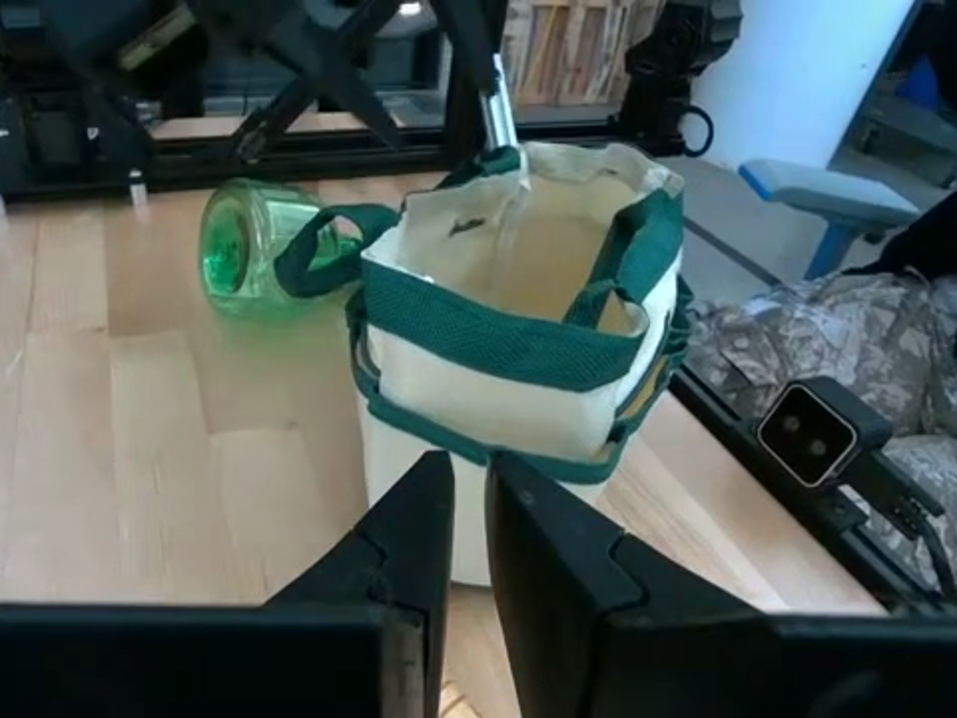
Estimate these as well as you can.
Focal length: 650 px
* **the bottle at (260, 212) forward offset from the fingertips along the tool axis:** 0.282 m
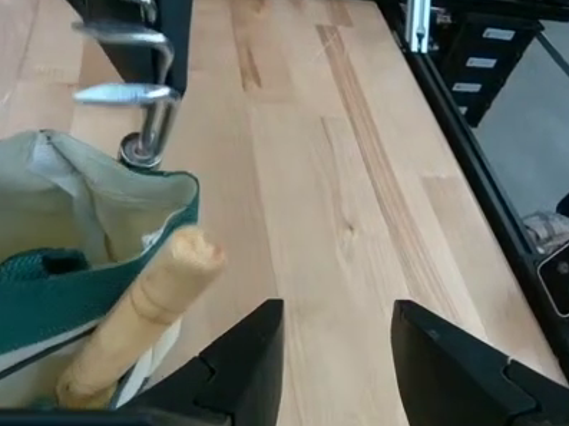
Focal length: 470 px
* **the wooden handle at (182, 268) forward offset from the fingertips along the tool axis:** 0.013 m
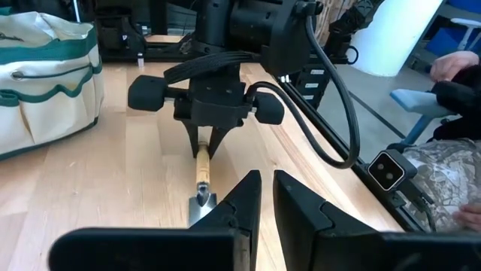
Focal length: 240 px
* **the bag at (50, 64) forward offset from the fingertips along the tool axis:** 0.173 m
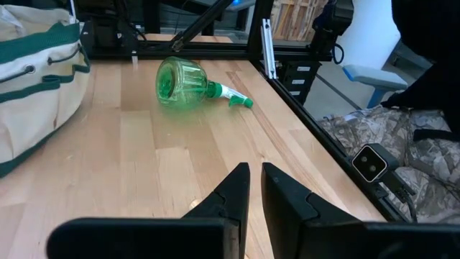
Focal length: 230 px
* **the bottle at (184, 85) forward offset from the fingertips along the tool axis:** 0.279 m
